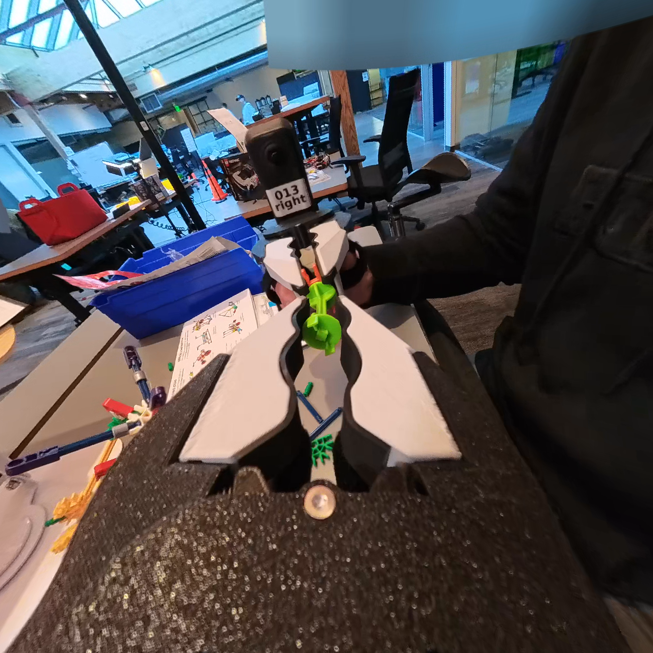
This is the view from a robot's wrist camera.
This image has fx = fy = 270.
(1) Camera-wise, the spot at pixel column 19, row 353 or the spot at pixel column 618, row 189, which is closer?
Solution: The spot at pixel column 618, row 189.
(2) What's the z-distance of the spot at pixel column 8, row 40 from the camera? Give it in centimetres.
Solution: Approx. 450 cm.
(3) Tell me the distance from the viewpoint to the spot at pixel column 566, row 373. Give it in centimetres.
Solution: Approx. 24 cm.
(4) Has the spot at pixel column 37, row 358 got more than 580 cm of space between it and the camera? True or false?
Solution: False.
